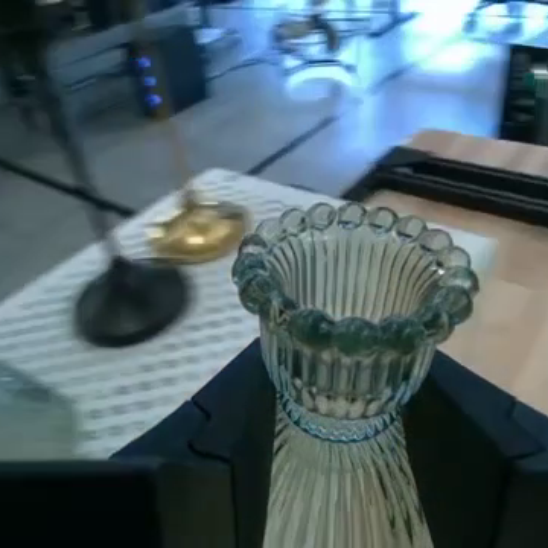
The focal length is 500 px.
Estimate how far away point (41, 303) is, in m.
0.306
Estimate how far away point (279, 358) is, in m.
0.084
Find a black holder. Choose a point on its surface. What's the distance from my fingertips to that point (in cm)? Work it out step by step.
Where the fingertips would meet: pixel (339, 365), depth ≈ 11.0 cm
Black holder: pixel (133, 299), depth ≈ 27.0 cm
Ahead = object depth - fingertip depth = 27.0 - 11.0 = 16.0 cm
Right of the fingertips ≈ -9.8 cm
Down from the fingertips ≈ -0.8 cm
Total distance = √(ahead² + right² + down²) = √(16.0² + (-9.8)² + (-0.8)²) = 18.8 cm
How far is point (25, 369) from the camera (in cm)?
27.2
